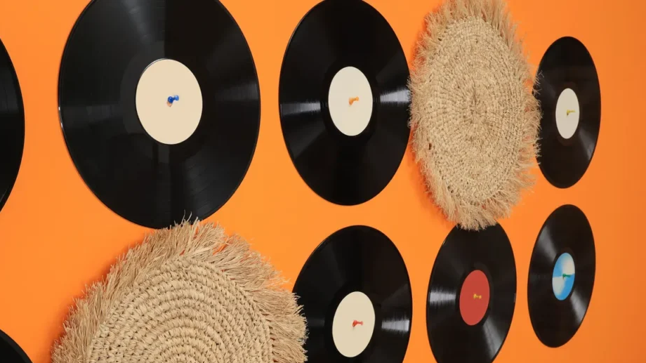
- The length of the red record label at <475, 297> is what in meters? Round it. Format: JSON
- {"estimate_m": 0.1}
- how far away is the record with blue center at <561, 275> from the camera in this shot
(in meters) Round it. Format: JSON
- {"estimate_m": 1.8}
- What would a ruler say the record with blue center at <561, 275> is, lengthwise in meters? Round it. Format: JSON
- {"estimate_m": 0.3}
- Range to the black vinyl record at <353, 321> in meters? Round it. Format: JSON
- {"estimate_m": 1.4}
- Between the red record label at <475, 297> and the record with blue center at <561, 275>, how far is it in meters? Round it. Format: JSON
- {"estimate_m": 0.3}
